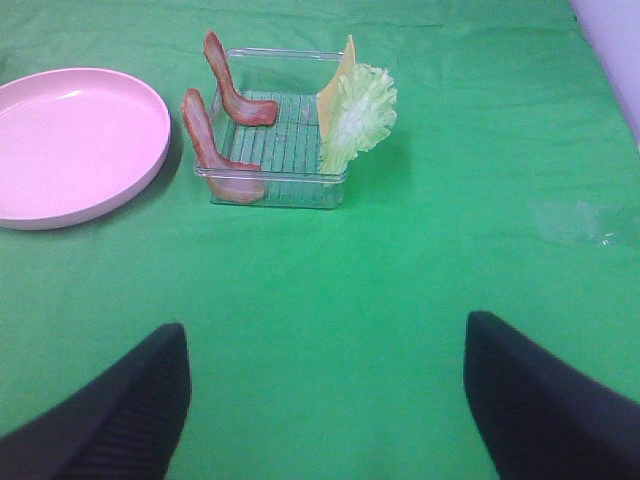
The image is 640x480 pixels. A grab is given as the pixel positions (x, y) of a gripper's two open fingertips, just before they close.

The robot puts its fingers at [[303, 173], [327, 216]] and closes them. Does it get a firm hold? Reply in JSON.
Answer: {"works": true}

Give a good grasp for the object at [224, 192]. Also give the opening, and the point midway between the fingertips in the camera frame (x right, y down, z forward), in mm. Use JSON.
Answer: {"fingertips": [[170, 137], [218, 128]], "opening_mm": 41, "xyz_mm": [-107, -76, 432]}

